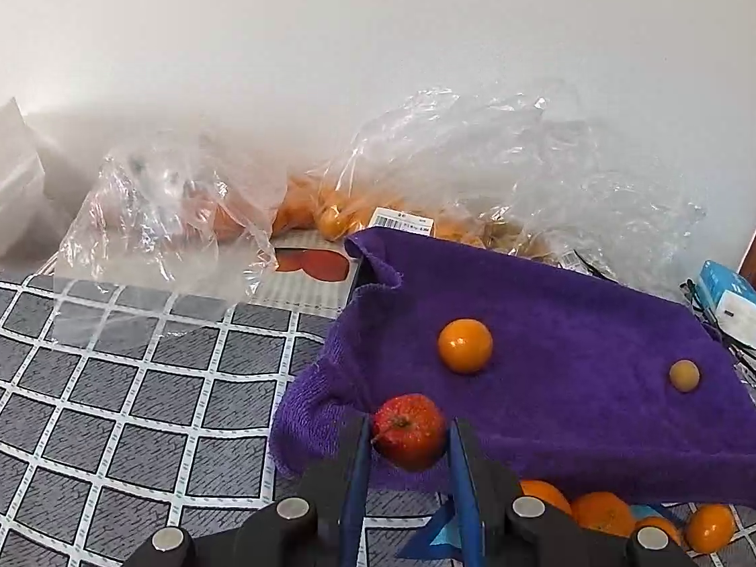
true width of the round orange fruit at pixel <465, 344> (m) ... 0.034
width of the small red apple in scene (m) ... 0.022
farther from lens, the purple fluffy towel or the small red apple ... purple fluffy towel
